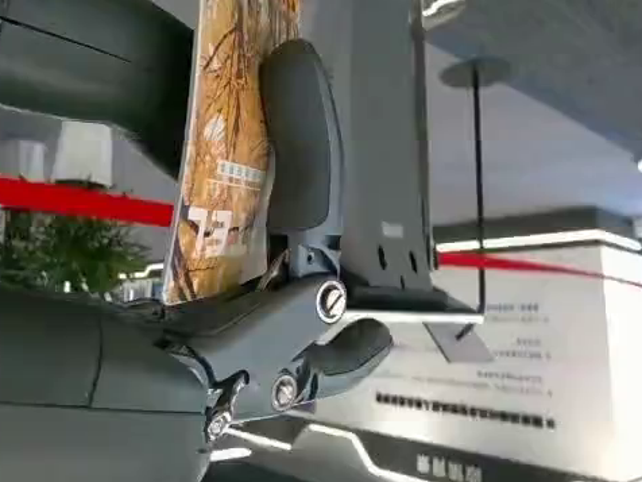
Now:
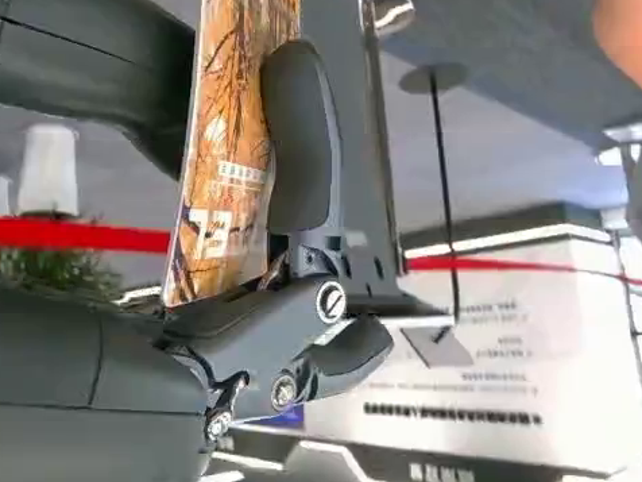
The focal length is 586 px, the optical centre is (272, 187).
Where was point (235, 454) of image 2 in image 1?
[244, 431]
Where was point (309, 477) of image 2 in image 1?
[316, 459]
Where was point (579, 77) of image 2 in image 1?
[626, 81]
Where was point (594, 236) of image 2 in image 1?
[624, 244]
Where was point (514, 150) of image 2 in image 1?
[551, 151]
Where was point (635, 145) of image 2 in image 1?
out of view
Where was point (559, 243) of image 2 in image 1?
[588, 248]
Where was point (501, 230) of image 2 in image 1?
[531, 231]
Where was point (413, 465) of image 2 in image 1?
[420, 457]
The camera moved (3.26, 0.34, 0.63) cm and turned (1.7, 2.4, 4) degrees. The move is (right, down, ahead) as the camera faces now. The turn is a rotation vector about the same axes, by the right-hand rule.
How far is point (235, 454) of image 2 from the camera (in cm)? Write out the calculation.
Same point in image 1: (244, 431)
Lens distortion: small
Without the rotation = (244, 431) rotated by (-1.7, -2.4, -4) degrees = (237, 454)
Shift in x = 237 - 235 = 2 px, too small to triangulate
Depth: about 748.1 cm
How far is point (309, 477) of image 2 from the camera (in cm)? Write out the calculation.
Same point in image 1: (316, 459)
Lens distortion: small
Without the rotation = (316, 459) rotated by (-1.7, -2.4, -4) degrees = (312, 477)
Shift in x = 312 - 309 = 3 px, too small to triangulate
Depth: about 654.9 cm
